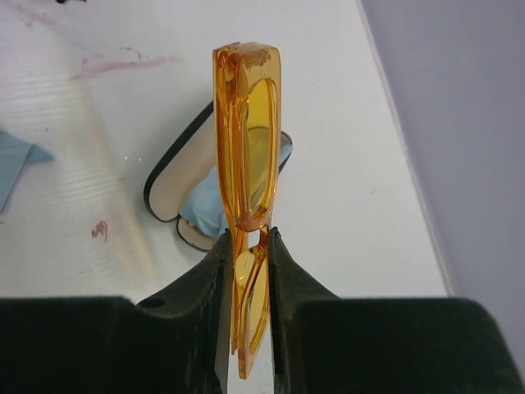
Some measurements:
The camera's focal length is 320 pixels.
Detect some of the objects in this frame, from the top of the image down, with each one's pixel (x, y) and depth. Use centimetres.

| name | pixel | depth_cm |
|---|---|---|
| light blue cloth | [15, 153] | 25.1 |
| light blue cloth | [203, 208] | 31.1 |

